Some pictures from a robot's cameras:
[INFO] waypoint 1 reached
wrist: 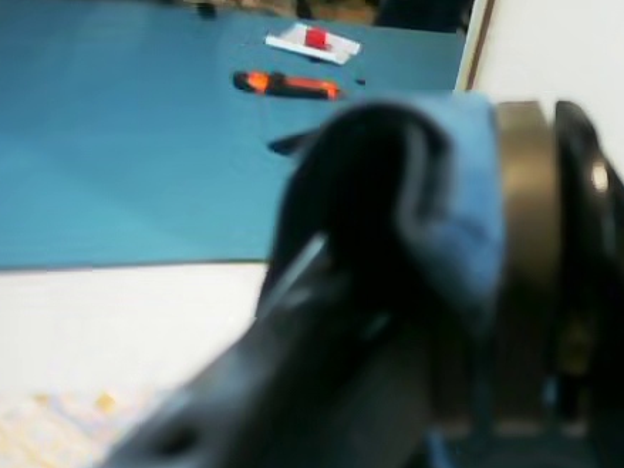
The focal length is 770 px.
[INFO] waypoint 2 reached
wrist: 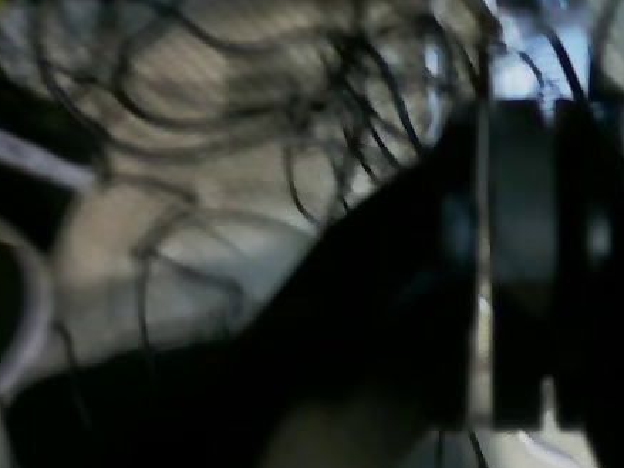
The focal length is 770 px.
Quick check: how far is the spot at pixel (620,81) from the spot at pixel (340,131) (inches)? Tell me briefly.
approx 9.8 inches

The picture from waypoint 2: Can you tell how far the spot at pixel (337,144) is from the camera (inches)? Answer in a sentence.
It's roughly 26.1 inches from the lens.

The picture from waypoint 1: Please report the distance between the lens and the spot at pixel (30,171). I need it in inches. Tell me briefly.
Looks like 38.1 inches.

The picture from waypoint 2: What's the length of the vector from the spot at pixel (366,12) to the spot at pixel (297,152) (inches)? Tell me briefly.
Roughly 5.1 inches.

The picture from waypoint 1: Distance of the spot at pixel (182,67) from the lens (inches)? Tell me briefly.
Approximately 46.9 inches.

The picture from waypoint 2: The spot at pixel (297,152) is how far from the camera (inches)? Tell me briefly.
Looks like 26.2 inches.

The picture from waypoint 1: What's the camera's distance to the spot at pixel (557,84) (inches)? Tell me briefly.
Around 22.0 inches.

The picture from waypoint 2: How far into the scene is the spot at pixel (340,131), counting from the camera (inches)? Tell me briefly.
Roughly 25.9 inches.

